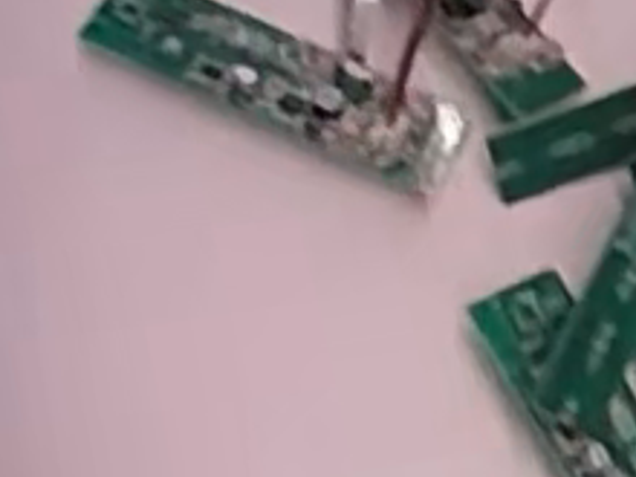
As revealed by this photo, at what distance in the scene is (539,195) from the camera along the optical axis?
343mm

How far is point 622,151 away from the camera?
341mm

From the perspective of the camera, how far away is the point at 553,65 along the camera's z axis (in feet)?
1.14

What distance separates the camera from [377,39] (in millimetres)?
343

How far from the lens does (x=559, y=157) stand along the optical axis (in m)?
0.34

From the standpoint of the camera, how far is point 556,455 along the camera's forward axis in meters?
0.32

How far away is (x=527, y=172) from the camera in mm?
341

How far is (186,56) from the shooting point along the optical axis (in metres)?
0.35

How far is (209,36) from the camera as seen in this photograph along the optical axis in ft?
1.18
